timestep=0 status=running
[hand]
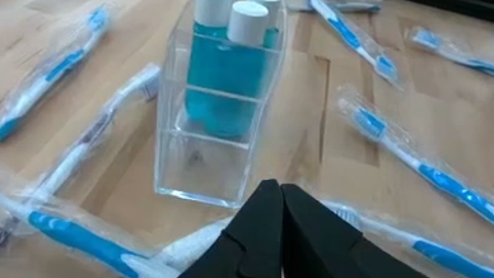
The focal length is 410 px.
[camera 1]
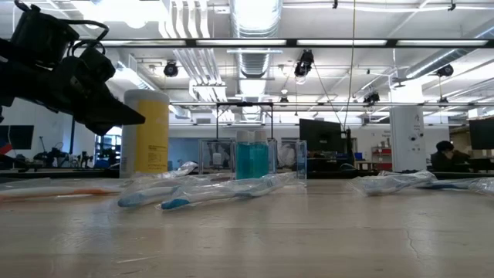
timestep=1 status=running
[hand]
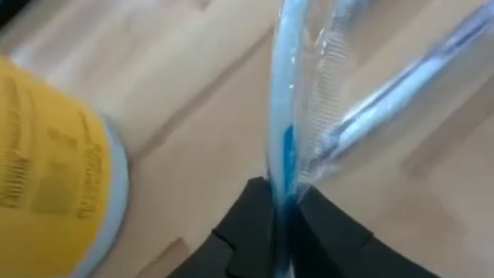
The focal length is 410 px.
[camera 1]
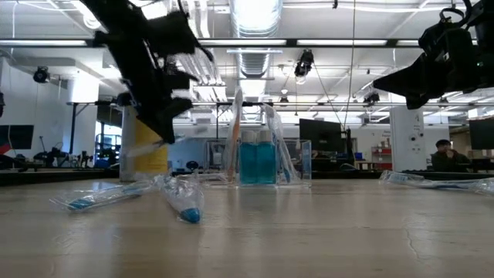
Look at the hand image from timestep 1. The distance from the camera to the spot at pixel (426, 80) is 6.7 inches.
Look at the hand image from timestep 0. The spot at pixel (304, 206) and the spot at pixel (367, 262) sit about 1.0 inches from each other.
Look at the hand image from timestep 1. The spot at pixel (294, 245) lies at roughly 3.6 inches from the camera.
